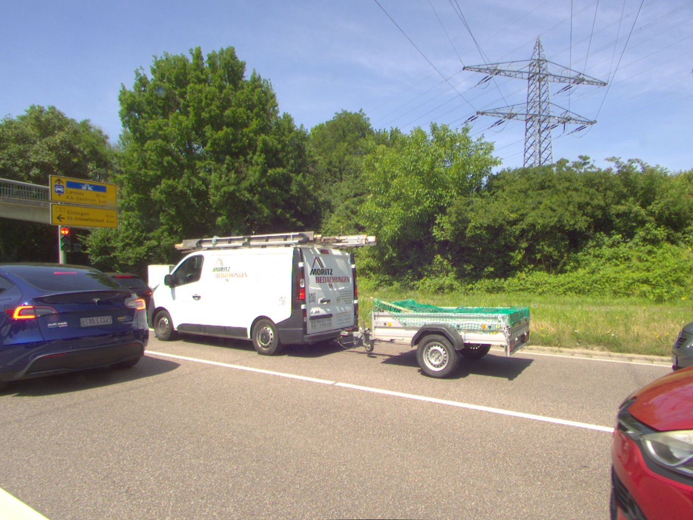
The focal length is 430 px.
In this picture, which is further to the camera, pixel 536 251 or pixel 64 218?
pixel 64 218

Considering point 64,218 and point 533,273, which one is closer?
point 533,273

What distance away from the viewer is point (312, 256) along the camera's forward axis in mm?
7714

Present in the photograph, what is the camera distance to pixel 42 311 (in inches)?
213

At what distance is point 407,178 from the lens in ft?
58.9

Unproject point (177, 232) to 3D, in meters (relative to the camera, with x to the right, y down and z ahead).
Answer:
(-11.86, -1.89, 30.93)

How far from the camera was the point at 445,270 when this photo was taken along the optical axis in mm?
19176

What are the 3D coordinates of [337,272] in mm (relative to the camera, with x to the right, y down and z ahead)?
(-159, 231, 8232)

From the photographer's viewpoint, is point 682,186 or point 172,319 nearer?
point 172,319

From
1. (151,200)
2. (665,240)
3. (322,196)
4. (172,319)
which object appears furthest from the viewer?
(322,196)

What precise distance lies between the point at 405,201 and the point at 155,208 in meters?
18.1

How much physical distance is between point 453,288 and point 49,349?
15505mm

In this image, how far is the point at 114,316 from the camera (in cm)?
593

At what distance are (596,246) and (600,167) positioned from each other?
10.5ft

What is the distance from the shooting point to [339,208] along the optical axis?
26.5 m

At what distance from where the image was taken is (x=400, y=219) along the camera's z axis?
62.3 feet

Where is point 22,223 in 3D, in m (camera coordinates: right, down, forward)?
(-26.28, -2.85, 36.40)

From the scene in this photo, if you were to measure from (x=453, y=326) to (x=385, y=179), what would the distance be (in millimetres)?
15604

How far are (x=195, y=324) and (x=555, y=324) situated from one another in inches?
298

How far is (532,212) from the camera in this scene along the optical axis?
1730 cm

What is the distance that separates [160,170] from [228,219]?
4380 millimetres

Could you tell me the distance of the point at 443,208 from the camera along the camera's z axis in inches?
813

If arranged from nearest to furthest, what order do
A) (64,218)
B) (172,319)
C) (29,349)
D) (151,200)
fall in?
1. (29,349)
2. (172,319)
3. (64,218)
4. (151,200)
